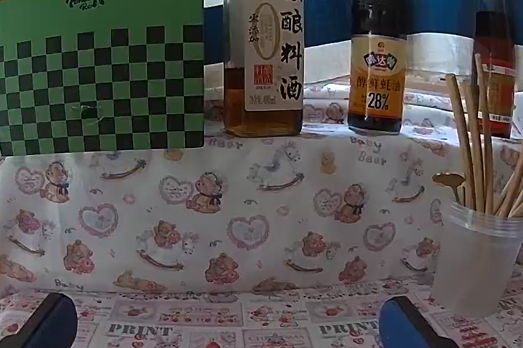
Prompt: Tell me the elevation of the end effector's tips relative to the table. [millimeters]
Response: 116

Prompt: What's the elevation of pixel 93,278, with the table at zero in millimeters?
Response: 22

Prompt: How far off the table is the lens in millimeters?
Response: 187

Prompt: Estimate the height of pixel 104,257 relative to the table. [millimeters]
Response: 43

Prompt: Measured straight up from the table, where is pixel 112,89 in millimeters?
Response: 189

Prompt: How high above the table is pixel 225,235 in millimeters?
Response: 62

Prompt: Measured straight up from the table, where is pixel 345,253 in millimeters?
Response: 38

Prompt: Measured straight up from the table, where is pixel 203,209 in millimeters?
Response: 85

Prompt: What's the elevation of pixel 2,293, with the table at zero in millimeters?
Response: 0

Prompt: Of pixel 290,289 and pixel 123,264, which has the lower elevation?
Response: pixel 290,289

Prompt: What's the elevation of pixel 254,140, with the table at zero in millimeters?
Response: 144

